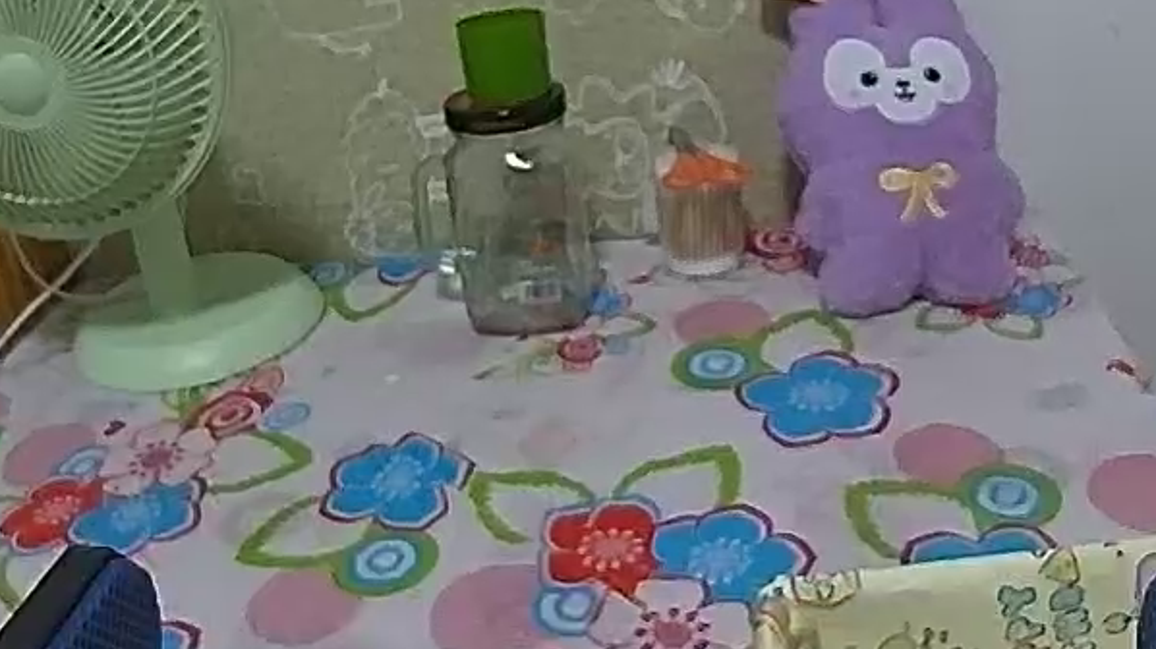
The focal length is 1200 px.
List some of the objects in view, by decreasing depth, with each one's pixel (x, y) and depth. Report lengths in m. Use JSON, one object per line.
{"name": "small orange-lidded jar", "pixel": [704, 226], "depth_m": 0.752}
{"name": "glass jar", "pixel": [505, 225], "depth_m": 0.687}

